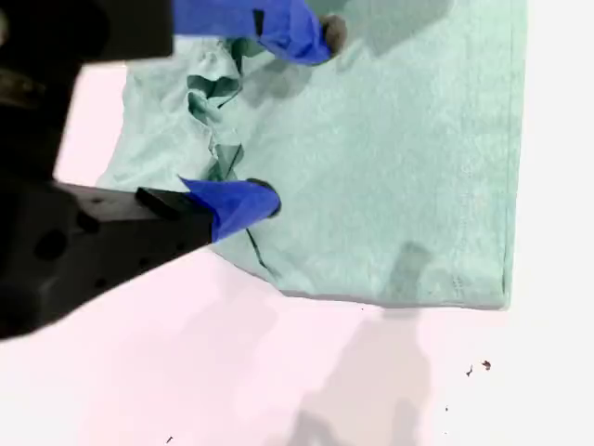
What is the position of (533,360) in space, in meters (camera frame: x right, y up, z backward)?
(0.076, -0.043, -0.118)

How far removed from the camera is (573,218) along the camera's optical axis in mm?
117

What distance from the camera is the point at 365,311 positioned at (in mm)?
153

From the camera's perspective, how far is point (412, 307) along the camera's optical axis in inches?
5.59

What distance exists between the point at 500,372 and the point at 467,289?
2.9cm

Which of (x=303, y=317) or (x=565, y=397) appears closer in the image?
(x=565, y=397)

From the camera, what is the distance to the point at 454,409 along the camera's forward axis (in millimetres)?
129

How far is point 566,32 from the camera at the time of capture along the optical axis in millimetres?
124

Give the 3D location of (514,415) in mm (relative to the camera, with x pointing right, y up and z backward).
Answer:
(70, -61, -118)

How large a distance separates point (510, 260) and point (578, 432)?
0.176ft

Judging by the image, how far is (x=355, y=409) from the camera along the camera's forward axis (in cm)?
15.0

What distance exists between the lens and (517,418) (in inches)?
4.63

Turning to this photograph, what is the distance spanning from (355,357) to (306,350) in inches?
0.93

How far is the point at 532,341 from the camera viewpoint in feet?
0.388

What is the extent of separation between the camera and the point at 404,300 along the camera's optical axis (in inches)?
5.60

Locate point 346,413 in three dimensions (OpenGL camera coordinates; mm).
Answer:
(19, -77, -151)

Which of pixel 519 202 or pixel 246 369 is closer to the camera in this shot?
pixel 519 202

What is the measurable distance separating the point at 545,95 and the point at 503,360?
92 mm

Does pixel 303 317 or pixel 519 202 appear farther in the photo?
pixel 303 317

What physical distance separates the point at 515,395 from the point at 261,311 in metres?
0.110

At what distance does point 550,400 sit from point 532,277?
38 millimetres
